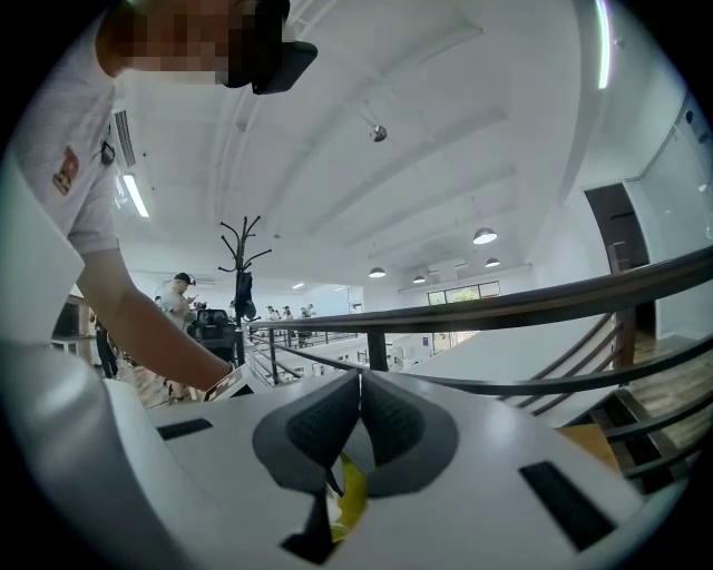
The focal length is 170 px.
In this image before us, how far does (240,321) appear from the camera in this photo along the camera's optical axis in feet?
3.394

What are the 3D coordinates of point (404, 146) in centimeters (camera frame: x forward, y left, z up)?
(267.2, -94.3, 277.2)

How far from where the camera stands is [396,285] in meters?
7.559

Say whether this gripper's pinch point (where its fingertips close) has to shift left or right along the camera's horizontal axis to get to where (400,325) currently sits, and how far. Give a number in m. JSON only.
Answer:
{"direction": "right", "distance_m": 0.140}

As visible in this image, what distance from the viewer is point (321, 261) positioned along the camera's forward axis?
6.105 m

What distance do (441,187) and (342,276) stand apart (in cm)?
448.1

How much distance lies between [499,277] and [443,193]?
4.755 meters

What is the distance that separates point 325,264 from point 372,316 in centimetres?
581.0

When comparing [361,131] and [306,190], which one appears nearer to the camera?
[361,131]

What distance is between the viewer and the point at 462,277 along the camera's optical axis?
690.0 centimetres

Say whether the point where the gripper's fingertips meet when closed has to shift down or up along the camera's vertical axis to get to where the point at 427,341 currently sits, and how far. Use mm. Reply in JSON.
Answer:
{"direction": "down", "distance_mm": 3122}

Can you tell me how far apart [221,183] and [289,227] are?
2604 mm

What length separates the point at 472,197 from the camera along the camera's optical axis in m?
3.833

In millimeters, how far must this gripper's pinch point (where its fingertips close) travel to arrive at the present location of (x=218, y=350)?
2256

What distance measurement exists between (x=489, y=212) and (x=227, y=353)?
284.44 inches

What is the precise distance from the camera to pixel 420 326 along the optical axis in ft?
1.479

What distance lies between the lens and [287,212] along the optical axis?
4292mm

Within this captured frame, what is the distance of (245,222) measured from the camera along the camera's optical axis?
1171mm

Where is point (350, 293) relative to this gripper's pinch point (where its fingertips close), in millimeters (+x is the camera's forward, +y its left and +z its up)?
(6709, 268, -220)

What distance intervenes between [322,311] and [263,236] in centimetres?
343.9

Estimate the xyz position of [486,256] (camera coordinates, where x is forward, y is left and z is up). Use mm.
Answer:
(6018, -5460, 1276)

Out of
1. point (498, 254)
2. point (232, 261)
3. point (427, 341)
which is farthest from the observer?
point (427, 341)

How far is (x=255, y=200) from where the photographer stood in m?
3.555

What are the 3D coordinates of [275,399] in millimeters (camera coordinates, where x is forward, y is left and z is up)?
(77, 45, -62)

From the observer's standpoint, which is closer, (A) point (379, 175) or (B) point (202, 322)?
(B) point (202, 322)

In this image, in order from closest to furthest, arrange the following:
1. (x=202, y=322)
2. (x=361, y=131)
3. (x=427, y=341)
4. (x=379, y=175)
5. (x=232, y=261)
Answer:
(x=202, y=322) → (x=361, y=131) → (x=379, y=175) → (x=232, y=261) → (x=427, y=341)
